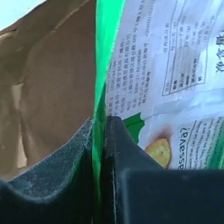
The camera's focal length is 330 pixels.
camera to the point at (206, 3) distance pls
About 17.7 centimetres.
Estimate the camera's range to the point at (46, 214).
Maybe 4.5 centimetres.
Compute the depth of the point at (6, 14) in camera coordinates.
I'd estimate 53.4 centimetres.
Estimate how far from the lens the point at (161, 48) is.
17.0 centimetres or so.
